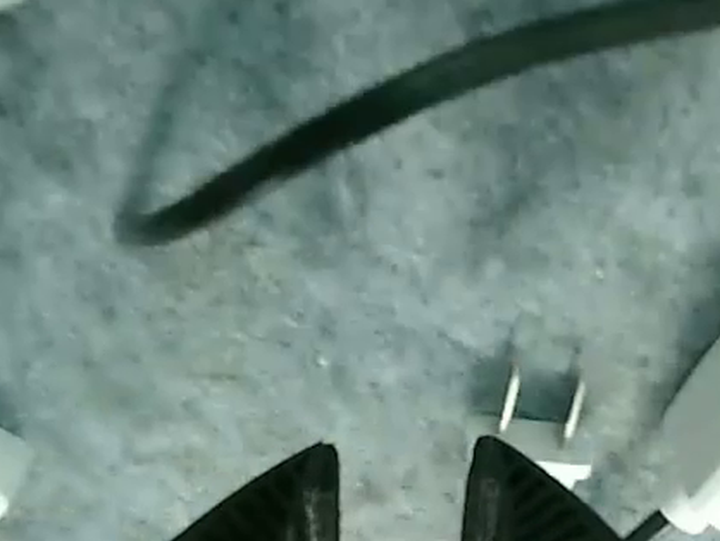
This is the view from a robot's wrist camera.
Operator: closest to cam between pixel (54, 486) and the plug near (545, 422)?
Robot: plug near (545, 422)
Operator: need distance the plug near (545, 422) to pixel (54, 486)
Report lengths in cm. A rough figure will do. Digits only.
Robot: 11
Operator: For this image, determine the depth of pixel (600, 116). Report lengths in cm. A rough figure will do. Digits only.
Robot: 12
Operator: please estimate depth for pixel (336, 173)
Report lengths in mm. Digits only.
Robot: 134
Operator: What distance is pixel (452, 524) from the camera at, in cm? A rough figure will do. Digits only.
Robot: 17
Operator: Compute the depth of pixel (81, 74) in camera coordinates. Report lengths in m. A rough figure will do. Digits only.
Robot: 0.13
